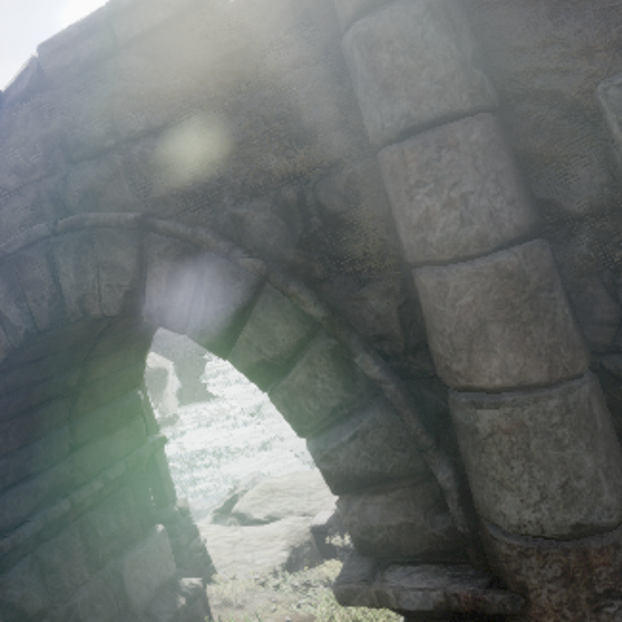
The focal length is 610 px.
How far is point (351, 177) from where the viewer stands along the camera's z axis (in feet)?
11.3

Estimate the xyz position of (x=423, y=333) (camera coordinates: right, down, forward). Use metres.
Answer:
(0.56, 0.09, 3.49)

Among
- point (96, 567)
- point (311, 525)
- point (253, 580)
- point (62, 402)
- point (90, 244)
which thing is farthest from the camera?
point (311, 525)

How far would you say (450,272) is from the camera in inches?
120

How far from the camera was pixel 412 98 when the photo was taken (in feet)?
9.64

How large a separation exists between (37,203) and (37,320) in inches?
35.3

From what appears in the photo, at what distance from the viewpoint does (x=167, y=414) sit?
32188 millimetres

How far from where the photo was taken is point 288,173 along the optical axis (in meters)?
3.56

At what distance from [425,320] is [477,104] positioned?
1084 mm

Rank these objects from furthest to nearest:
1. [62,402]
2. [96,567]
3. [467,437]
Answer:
[96,567] → [62,402] → [467,437]

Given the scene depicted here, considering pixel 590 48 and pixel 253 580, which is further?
pixel 253 580

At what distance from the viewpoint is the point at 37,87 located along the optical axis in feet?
13.3

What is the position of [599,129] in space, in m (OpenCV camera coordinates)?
(1.28, -0.85, 2.98)

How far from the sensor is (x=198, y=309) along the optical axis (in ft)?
12.9

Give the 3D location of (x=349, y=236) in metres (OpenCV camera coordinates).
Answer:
(0.19, -0.43, 3.50)

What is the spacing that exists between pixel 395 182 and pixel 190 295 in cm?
155

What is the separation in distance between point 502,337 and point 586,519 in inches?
32.6

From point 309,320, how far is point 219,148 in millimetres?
1180

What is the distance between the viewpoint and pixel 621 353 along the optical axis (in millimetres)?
3198

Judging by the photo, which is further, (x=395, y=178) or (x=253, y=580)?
(x=253, y=580)

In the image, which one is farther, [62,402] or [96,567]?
[96,567]

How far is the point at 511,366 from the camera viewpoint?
9.95 feet

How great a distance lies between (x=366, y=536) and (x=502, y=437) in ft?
3.74
